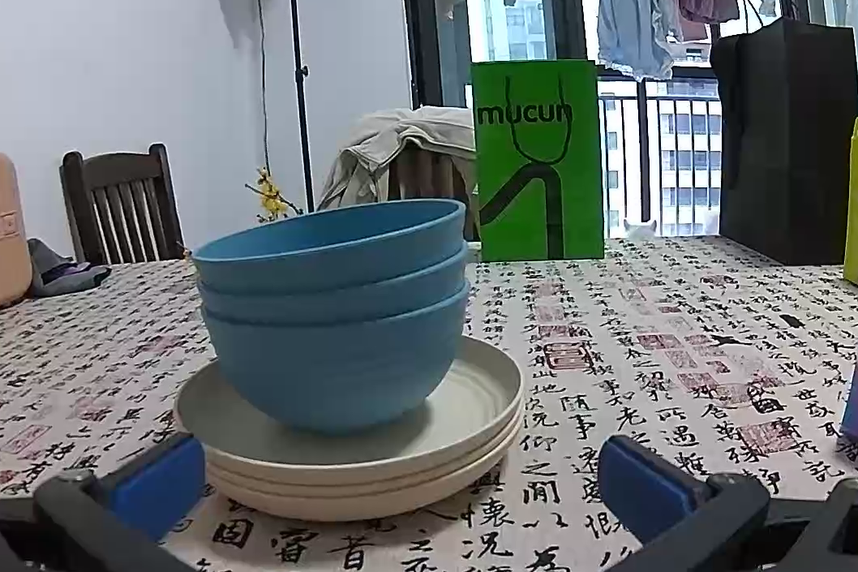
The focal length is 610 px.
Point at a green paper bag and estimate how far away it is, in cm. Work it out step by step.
Location: (534, 112)
Endpoints: (478, 163), (600, 157)
Size in the image = sqrt((600 - 478)^2 + (163 - 157)^2) = 122 px
Actual size: about 17.4 cm
Depth = focal length * actual size / size in the image = 610 * 17.4 / 122 = 87.0 cm
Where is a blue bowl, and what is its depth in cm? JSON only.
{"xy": [336, 379], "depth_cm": 29.2}
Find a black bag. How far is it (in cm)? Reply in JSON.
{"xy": [787, 79], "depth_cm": 66.0}
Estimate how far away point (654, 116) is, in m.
3.879
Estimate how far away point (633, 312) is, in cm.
58.2
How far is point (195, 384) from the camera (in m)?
0.364
